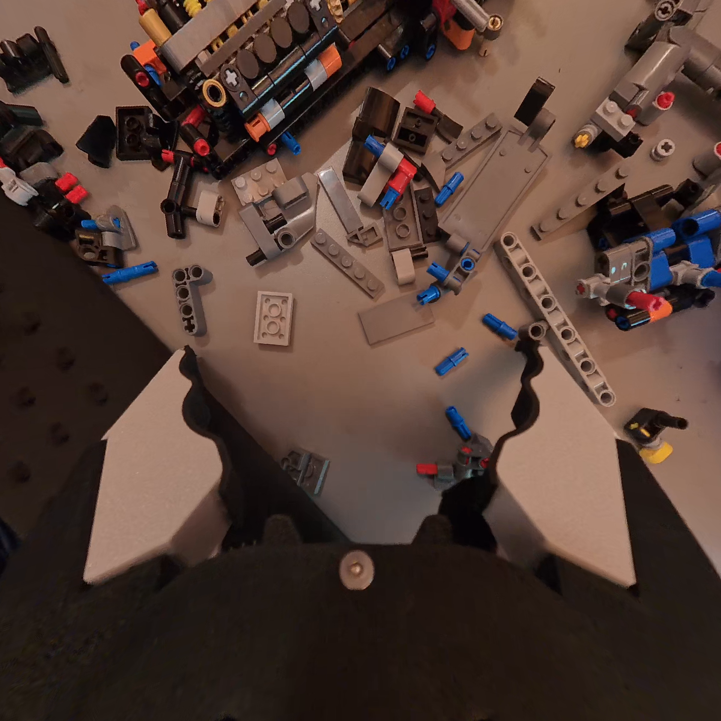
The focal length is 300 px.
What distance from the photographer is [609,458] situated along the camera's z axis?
73mm

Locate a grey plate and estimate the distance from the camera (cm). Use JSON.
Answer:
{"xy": [273, 318], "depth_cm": 14.2}

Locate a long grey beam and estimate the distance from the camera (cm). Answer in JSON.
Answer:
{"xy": [554, 323], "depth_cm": 13.3}

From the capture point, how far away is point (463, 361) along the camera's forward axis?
141 millimetres

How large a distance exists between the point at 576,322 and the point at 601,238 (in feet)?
0.121

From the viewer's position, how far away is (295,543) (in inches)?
2.21

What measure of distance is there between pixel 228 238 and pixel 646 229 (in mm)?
181

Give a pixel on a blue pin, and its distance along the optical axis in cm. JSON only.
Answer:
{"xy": [451, 361], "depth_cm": 13.6}

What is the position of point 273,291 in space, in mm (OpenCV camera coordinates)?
(-42, -33, 145)

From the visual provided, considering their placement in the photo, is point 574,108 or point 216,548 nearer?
point 216,548

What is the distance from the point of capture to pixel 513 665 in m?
0.040

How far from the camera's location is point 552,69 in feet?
0.457

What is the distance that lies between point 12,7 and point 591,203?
0.953 feet

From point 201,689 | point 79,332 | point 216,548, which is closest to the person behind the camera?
point 201,689

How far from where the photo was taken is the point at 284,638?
0.138ft

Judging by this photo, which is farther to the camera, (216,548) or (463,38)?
(463,38)

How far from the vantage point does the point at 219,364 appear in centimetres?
14.5

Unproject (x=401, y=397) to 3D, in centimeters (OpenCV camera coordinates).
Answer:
(2.0, 1.7, 14.2)

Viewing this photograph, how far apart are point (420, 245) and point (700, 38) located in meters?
0.137

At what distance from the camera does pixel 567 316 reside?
14.0 cm
